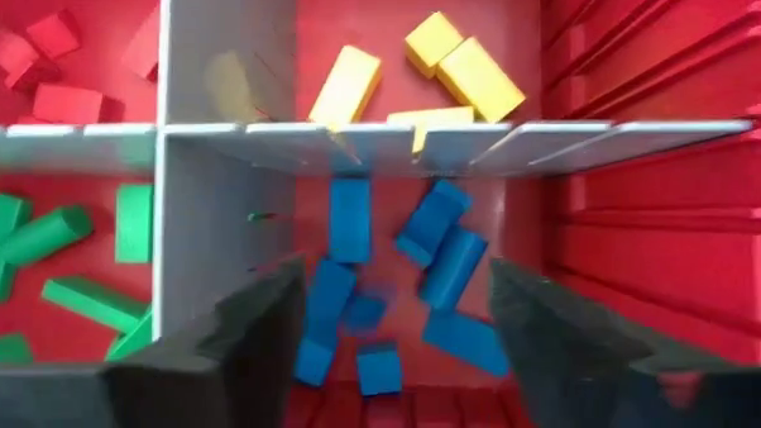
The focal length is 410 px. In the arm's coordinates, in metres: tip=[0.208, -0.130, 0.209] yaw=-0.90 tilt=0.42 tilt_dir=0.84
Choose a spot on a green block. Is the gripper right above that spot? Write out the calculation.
Green block: at (73, 293)
Spot straight below the gripper: (394, 246)
Gap right in the picture ≈ -0.254 m
Gap up in the picture ≈ -0.036 m
Picture right, in the arm's axes = (cos(yaw), sin(yaw)) = (cos(-0.90), sin(-0.90)) = (0.622, -0.783)
Picture up, in the arm's axes = (-sin(yaw), cos(yaw)) = (0.783, 0.622)
Move = gap right × picture right + gap up × picture up = -0.254 × (0.622, -0.783) + (-0.036) × (0.783, 0.622) = (-0.186, 0.176) m
Target = tip + move = (0.208, -0.130) + (-0.186, 0.176) = (0.022, 0.046) m
Distance to move = √((-0.186)² + 0.176²) = 0.256 m
Lined up (within 0.02 m)? 0.256 ≥ 0.02, so no
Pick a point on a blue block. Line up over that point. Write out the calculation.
Blue block: at (349, 199)
Spot straight below the gripper: (394, 246)
Gap right in the picture ≈ -0.032 m
Gap up in the picture ≈ 0.035 m
Picture right, in the arm's axes = (cos(yaw), sin(yaw)) = (cos(-0.90), sin(-0.90)) = (0.622, -0.783)
Picture up, in the arm's axes = (-sin(yaw), cos(yaw)) = (0.783, 0.622)
Move = gap right × picture right + gap up × picture up = -0.032 × (0.622, -0.783) + 0.035 × (0.783, 0.622) = (0.008, 0.047) m
Target = tip + move = (0.208, -0.130) + (0.008, 0.047) = (0.216, -0.083) m
Distance to move = √(0.008² + 0.047²) = 0.048 m
Lined up to begin with (within 0.02 m)? 0.048 ≥ 0.02, so no
